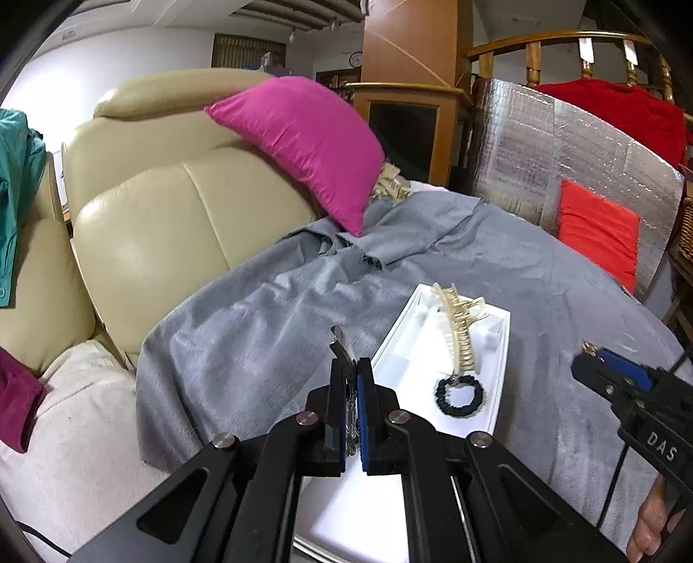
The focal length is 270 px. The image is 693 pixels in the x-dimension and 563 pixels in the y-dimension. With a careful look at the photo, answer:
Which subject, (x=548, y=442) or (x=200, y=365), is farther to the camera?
(x=200, y=365)

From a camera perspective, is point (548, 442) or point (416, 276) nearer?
point (548, 442)

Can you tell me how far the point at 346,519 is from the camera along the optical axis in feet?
0.56

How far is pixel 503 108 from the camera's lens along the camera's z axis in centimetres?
70.7

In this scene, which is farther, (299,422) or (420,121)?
(420,121)

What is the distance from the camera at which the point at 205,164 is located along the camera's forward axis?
394 mm

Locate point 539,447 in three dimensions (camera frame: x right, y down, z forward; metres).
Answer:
(0.209, 0.162, 0.195)

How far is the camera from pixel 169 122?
0.37 metres

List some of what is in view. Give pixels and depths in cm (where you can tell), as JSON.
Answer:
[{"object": "grey cloth", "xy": [542, 282], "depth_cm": 50.2}, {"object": "metal-band wristwatch", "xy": [344, 347]}, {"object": "beige leather sofa", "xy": [152, 217], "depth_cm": 32.4}, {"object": "white tray", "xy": [498, 347]}, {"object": "black scrunchie", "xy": [459, 394], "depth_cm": 26.0}, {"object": "magenta cushion", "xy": [303, 143], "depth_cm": 41.6}]

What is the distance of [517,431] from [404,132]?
980 millimetres

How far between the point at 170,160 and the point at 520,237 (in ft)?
2.70

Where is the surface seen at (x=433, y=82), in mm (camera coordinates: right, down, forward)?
(307, -748, 663)

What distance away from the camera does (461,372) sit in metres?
0.28

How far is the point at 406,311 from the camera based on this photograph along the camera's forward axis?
32.2 centimetres

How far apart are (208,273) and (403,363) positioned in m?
0.32

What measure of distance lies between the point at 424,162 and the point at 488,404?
88.2 cm

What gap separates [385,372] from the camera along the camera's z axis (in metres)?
0.29

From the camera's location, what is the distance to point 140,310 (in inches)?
12.45
